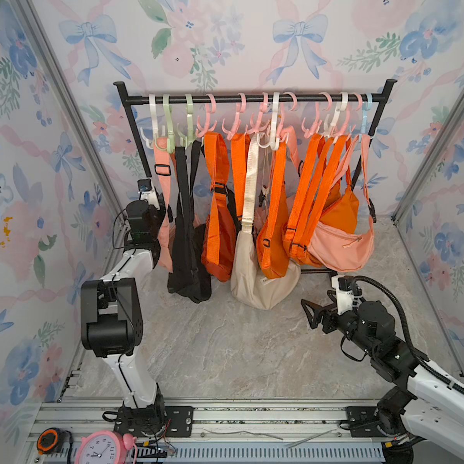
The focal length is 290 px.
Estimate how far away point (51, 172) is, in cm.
83.3
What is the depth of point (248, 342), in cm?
89.9
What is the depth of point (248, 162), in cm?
77.4
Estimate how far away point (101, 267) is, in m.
1.135
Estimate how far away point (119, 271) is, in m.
0.579
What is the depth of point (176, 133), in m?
0.763
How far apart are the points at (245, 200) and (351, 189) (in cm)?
32.0
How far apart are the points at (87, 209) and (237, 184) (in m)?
0.574
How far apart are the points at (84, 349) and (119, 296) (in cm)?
11.5
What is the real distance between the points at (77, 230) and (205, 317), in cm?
51.7
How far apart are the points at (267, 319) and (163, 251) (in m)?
0.400
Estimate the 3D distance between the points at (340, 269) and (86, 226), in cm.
88.5
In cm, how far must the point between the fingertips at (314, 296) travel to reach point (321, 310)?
10.4
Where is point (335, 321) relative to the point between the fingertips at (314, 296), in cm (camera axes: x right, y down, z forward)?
2.8, 4.7, -9.0
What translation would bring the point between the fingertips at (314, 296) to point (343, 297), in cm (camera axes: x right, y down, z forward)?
4.5, -1.3, -9.7
